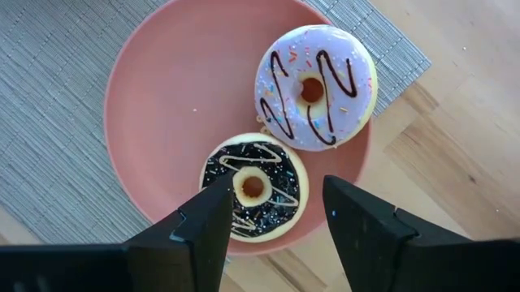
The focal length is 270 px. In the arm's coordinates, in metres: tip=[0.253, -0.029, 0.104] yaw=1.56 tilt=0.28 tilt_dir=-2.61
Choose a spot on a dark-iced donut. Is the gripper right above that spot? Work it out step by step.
Dark-iced donut: pixel (254, 195)
Spot straight below the gripper: (289, 162)
Offset right in the image ≈ -0.024 m
Offset up in the image ≈ -0.024 m
Image right, in the arm's axes = (cos(yaw), sin(yaw)) = (cos(1.56), sin(1.56)) = (0.011, 1.000)
Image up, in the arm's axes = (-sin(yaw), cos(yaw)) = (-1.000, 0.011)
Move = offset right × image right + offset up × image up = -0.024 × (0.011, 1.000) + (-0.024) × (-1.000, 0.011) = (0.024, -0.024) m
Target = tip + move = (0.253, -0.029) + (0.024, -0.024) = (0.277, -0.053) m
Length of the move = √(0.024² + (-0.024)²) = 0.034 m
Lined up (within 0.02 m)? 0.034 ≥ 0.02, so no
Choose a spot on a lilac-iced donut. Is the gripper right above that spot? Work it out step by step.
Lilac-iced donut: pixel (315, 85)
Spot straight below the gripper: (289, 162)
Offset right in the image ≈ 0.015 m
Offset up in the image ≈ 0.048 m
Image right, in the arm's axes = (cos(yaw), sin(yaw)) = (cos(1.56), sin(1.56)) = (0.011, 1.000)
Image up, in the arm's axes = (-sin(yaw), cos(yaw)) = (-1.000, 0.011)
Move = offset right × image right + offset up × image up = 0.015 × (0.011, 1.000) + 0.048 × (-1.000, 0.011) = (-0.048, 0.016) m
Target = tip + move = (0.253, -0.029) + (-0.048, 0.016) = (0.205, -0.013) m
Length of the move = √((-0.048)² + 0.016²) = 0.051 m
Lined up (within 0.02 m)? 0.051 ≥ 0.02, so no
